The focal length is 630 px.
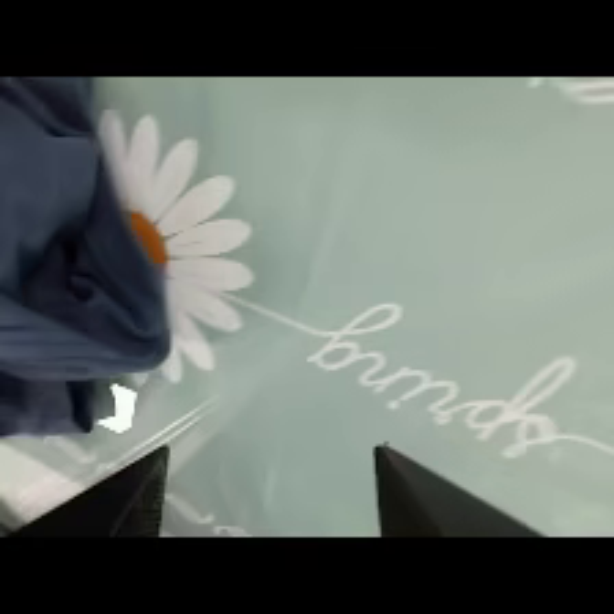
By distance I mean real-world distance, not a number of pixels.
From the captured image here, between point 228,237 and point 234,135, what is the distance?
0.042 meters

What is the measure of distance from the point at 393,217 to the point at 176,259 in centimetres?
10.0

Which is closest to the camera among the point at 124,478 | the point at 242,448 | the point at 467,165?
the point at 124,478

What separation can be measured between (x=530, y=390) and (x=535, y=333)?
2.3cm

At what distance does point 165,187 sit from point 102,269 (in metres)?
0.046

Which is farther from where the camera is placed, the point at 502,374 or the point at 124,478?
the point at 502,374

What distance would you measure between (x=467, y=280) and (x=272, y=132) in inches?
3.82

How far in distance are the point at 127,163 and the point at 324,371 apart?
0.421 ft

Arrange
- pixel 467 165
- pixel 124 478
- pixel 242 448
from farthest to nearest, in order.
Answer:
pixel 242 448 > pixel 467 165 > pixel 124 478

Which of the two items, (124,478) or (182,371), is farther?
(182,371)

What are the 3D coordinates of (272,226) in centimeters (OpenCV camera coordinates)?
(0.3, -4.8, 26.4)

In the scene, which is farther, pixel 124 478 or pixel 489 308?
pixel 489 308

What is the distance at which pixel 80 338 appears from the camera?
0.887 ft

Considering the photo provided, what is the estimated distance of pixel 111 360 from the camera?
10.91 inches

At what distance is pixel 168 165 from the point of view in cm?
27.5

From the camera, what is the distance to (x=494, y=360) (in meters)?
0.244

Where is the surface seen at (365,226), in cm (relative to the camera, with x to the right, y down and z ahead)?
(3.9, -4.6, 24.9)

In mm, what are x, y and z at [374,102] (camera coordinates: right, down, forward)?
(40, -90, 236)

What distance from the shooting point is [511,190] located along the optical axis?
226 mm

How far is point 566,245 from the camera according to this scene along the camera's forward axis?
0.224 meters

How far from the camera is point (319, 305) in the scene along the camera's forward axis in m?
0.267

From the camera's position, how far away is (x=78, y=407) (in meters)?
0.320

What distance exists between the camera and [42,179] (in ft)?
0.822
